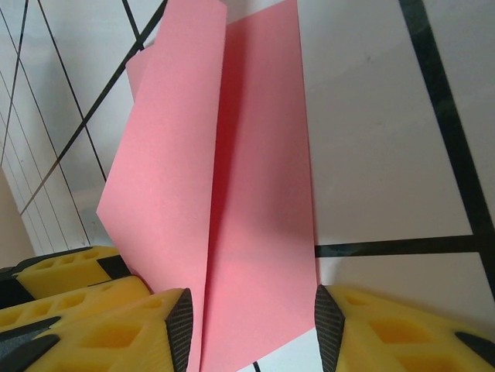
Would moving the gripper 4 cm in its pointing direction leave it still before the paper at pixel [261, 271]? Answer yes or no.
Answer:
no
